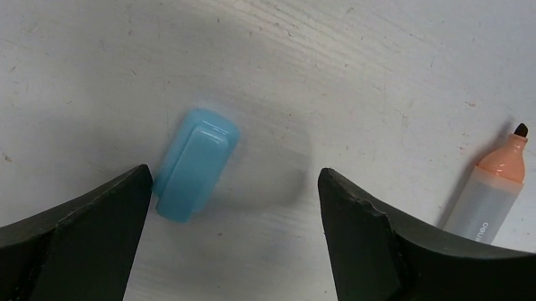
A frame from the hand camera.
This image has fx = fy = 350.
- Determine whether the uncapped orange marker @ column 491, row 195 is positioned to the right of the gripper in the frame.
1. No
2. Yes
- 2. Yes
